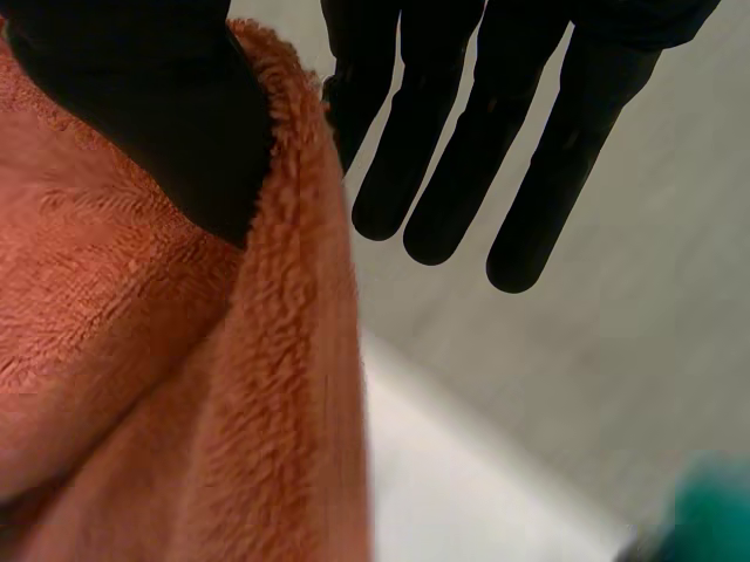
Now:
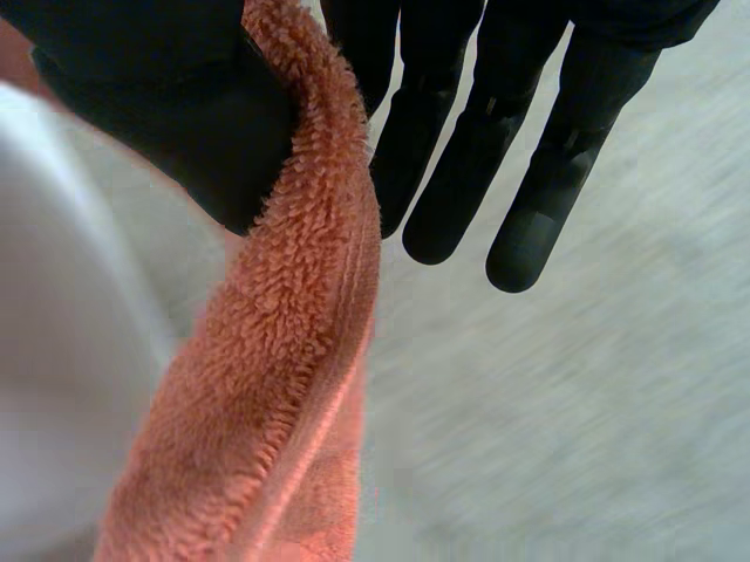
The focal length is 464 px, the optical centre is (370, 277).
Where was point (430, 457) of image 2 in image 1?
[546, 316]
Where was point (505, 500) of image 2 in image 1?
[633, 330]
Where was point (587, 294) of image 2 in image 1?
[655, 101]
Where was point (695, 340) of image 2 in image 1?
out of view
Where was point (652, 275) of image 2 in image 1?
[724, 51]
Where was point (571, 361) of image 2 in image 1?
[658, 175]
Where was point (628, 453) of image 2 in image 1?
[747, 243]
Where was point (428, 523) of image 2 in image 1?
[565, 375]
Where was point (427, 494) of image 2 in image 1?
[555, 350]
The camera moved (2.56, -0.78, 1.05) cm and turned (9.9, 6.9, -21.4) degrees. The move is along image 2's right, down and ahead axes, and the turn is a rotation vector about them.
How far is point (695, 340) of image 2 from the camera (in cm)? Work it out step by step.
Match in image 1: out of view, so can't triangulate
Depth ≈ 49.5 cm
